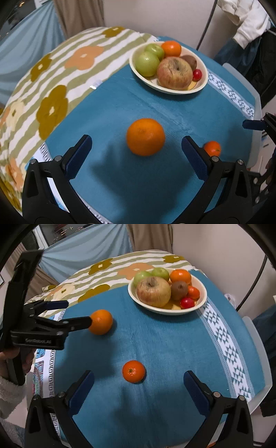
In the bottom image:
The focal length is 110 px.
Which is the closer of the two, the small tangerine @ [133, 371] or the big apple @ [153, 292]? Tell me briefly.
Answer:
The small tangerine, by the look of it.
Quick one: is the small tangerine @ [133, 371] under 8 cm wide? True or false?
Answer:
True.
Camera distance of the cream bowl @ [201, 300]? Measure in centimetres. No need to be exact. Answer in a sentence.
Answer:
It's 20 cm away.
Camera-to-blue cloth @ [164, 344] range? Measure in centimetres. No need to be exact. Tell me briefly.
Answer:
20 cm from the camera.
